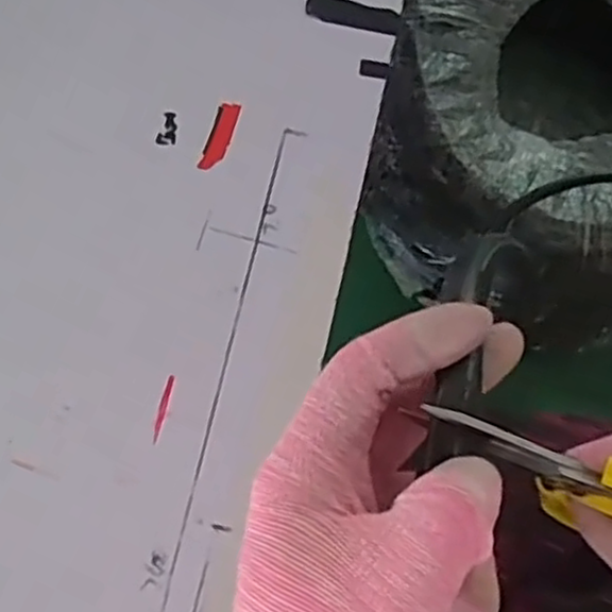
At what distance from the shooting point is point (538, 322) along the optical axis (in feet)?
3.289

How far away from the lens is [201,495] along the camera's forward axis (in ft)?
1.122

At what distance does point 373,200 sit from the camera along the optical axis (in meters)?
1.008

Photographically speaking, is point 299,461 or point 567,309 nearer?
point 299,461

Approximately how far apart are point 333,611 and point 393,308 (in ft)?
2.947

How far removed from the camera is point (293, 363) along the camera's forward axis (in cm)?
35.8

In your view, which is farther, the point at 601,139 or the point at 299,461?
the point at 601,139

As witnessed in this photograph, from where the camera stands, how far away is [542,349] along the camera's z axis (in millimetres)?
1039

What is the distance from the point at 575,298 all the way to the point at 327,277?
68.1 cm

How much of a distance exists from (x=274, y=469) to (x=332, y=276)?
151mm

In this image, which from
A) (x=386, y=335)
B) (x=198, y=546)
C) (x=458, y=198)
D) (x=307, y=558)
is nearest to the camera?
(x=307, y=558)

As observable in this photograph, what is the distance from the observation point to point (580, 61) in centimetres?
112.5

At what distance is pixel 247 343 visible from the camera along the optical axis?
358 mm

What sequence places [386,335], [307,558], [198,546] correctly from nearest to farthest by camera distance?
[307,558], [386,335], [198,546]

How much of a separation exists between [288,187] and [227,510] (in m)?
0.153

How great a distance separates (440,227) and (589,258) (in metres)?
0.176

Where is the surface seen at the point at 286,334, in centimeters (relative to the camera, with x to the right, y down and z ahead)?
(-1.0, 1.2, 36.1)

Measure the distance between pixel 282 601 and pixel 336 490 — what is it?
3.4 centimetres

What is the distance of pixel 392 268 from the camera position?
1.062 metres

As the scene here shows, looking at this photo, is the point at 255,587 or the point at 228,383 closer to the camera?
the point at 255,587

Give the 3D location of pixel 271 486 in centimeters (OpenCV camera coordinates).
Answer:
(-1.1, 5.2, 22.9)

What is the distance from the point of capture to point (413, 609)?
0.204m

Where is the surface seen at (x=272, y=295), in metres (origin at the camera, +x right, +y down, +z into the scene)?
(-0.017, -0.005, 0.363)
